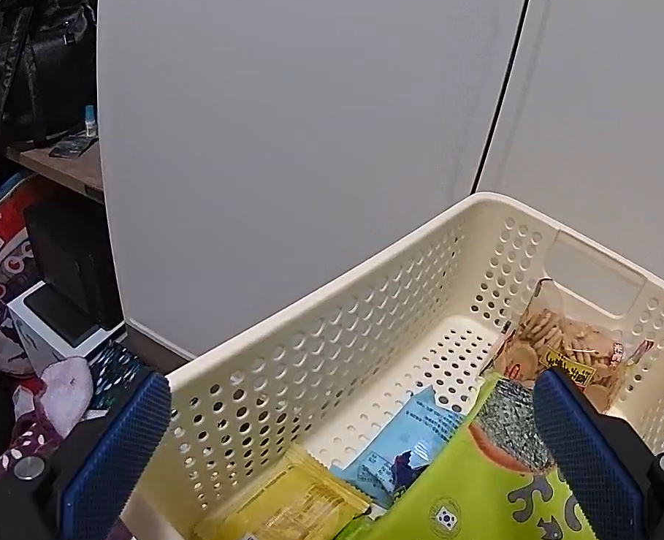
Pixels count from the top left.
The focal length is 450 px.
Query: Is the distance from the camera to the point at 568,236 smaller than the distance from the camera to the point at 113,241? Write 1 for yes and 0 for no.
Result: 1
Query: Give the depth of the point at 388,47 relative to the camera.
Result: Close to 31.4 cm.
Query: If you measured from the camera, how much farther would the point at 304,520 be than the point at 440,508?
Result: Roughly 6.6 cm.
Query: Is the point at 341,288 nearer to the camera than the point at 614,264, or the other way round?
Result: The point at 341,288 is nearer.
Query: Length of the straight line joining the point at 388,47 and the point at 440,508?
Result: 30.9 cm or so.
